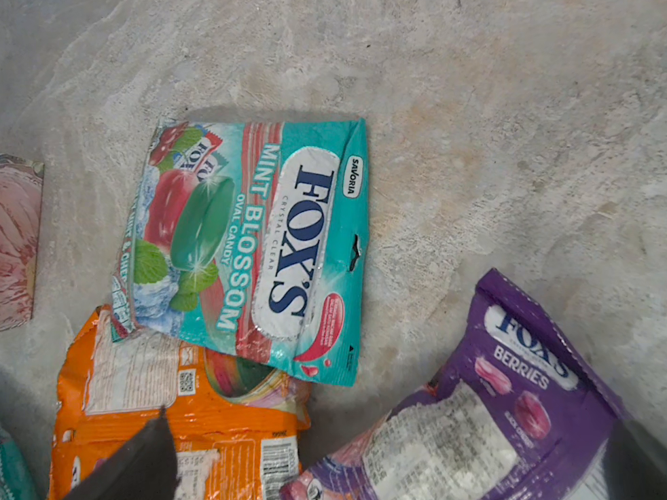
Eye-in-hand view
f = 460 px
Were the orange packet at (234, 404) moved across to the gripper's other side, would it appear right of the gripper in the image?
=> Yes
If a horizontal line swept up the image from its bottom edge, which would it touch first, the green packet at (239, 272) or the orange packet at (234, 404)?
=> The orange packet
